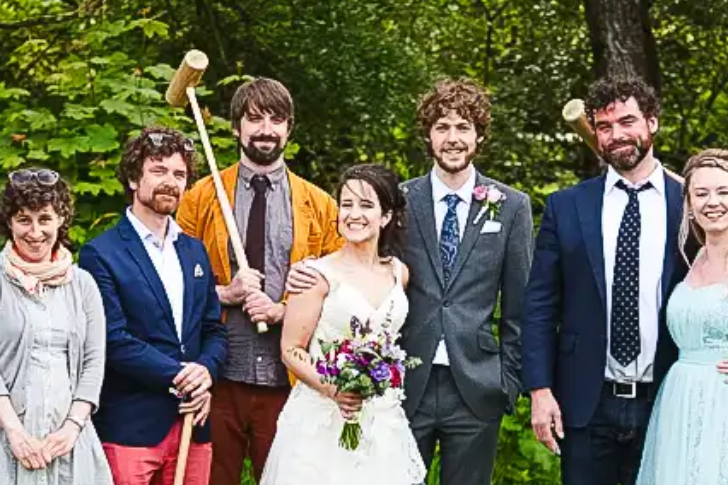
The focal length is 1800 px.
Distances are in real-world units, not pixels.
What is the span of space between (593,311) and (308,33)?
24.0ft

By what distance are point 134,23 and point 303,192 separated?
3789 millimetres

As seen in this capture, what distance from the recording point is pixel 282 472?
6.63 meters

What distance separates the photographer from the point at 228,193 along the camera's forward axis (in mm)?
7132

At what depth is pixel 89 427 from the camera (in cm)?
620

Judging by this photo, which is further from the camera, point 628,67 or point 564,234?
point 628,67

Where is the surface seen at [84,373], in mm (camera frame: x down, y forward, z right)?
(448, 6194, -955)

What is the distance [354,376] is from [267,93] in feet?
3.99

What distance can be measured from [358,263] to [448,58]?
32.2ft

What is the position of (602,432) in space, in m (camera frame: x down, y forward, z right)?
(0.68, 6.36, 0.85)

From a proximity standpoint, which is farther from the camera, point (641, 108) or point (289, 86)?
point (289, 86)

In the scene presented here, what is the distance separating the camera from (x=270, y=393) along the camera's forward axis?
23.0 feet

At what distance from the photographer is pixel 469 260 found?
673 centimetres

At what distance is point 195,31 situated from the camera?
13440 millimetres

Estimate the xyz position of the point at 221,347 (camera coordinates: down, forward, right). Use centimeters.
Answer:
(39, 675, -53)

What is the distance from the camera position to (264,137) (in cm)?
694

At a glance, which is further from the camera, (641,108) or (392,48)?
(392,48)

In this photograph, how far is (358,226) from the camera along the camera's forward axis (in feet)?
21.6

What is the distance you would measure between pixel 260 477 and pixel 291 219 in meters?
1.01

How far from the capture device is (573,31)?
617 inches

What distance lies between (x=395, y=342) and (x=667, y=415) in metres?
1.08
